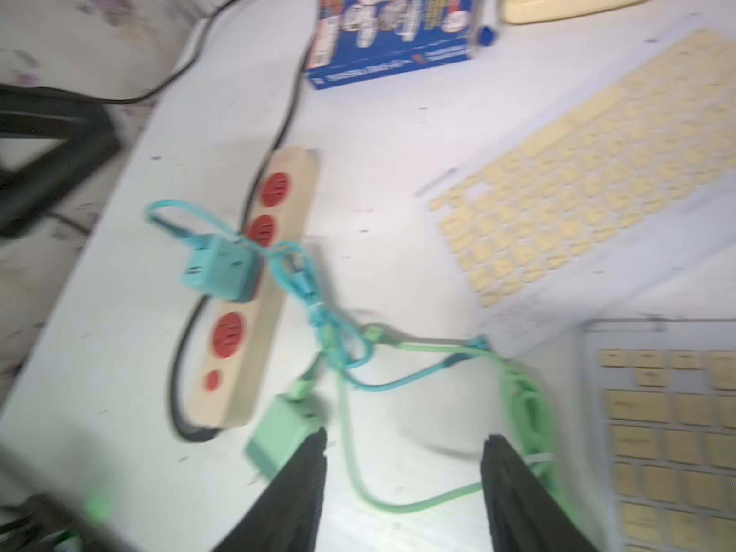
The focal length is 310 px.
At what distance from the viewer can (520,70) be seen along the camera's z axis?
0.270 m

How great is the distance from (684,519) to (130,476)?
0.427 m

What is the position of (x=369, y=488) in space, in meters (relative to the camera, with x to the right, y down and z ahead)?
(0.002, 0.136, 0.214)

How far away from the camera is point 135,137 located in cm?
61.3

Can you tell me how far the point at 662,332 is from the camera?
0.533ft

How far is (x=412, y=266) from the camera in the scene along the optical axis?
254mm

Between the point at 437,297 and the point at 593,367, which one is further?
the point at 437,297

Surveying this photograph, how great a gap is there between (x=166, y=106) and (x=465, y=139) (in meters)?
0.562

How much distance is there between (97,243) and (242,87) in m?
0.314

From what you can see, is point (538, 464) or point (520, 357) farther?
point (520, 357)

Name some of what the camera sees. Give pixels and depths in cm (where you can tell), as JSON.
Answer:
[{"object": "plugged-in teal adapter", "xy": [220, 267], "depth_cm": 25.1}, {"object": "green adapter", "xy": [278, 437], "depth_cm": 22.8}, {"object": "green cable", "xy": [400, 508]}]

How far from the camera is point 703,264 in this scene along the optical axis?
0.164m

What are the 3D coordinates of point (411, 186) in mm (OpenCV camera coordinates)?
(42, -77, 282)

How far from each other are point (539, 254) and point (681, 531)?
0.500 feet

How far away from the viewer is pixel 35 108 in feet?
0.599

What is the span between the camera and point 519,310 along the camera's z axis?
0.666 feet

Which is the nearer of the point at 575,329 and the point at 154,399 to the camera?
the point at 575,329

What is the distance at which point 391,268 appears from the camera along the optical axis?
0.263m
